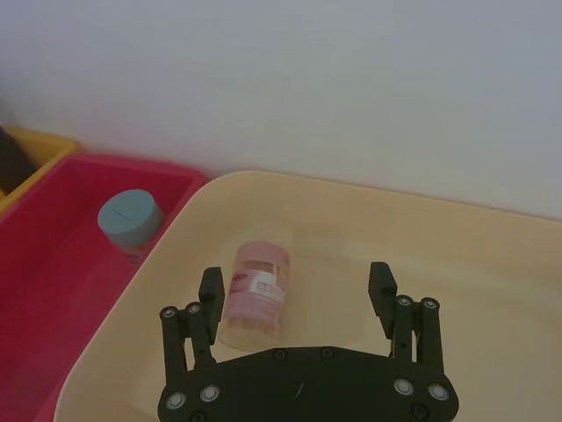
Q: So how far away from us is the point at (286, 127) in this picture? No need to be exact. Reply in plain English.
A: The depth is 29cm.
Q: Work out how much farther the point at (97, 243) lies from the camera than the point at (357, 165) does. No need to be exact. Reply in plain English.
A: About 9cm.
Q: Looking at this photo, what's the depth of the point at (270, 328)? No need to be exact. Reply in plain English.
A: It's about 26cm away.
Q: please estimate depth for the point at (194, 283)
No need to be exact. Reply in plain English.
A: The camera is 32cm from the point at (194, 283).
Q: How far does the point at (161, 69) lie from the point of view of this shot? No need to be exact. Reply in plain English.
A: 29cm, roughly.
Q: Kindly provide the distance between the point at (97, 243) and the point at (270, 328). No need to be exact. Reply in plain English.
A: Somewhere around 23cm.
